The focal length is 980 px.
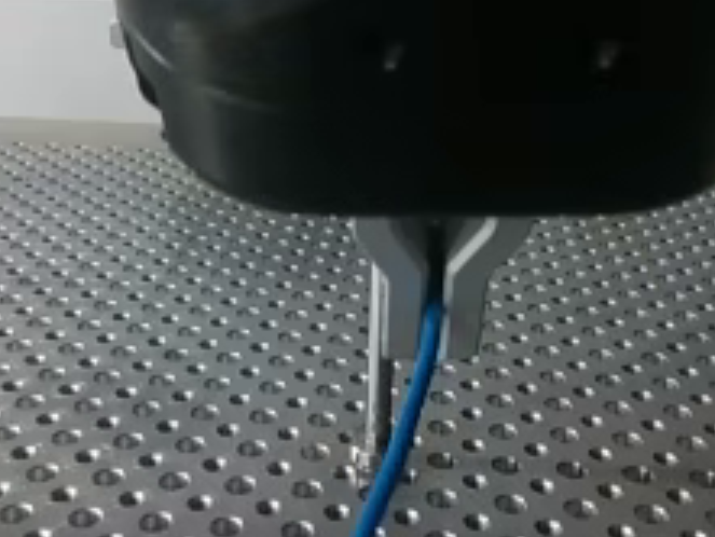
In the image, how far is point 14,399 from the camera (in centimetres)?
33.4

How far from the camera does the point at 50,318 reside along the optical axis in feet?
1.294

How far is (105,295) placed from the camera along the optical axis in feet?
1.364

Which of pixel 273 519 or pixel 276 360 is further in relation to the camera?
pixel 276 360

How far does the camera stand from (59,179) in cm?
56.4

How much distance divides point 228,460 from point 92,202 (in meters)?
0.266

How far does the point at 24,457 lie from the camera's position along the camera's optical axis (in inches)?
12.15

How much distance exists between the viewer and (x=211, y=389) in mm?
344

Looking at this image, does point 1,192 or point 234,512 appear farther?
point 1,192

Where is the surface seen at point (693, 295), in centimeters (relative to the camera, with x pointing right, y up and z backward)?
(14.6, -1.2, -42.7)

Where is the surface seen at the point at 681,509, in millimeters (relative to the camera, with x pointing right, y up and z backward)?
(94, -70, -284)

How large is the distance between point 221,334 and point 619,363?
0.500 ft

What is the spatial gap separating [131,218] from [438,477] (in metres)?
0.267

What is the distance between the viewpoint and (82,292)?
0.419m

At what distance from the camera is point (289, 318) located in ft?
1.321

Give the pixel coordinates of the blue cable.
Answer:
(380, 503)

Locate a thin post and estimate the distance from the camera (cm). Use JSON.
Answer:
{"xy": [380, 383], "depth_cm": 29.1}

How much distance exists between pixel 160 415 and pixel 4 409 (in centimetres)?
5.3

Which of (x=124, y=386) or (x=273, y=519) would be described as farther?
(x=124, y=386)
